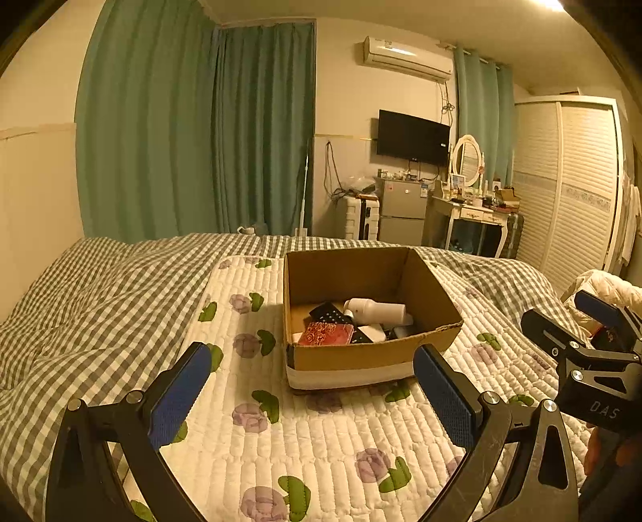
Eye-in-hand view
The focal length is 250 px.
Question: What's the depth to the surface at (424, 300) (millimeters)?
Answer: 356mm

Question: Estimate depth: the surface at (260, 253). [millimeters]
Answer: 572mm

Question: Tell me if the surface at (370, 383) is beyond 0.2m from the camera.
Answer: Yes

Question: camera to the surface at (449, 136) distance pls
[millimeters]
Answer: 1825mm

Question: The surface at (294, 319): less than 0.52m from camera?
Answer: Yes

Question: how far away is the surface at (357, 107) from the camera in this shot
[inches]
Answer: 70.6in

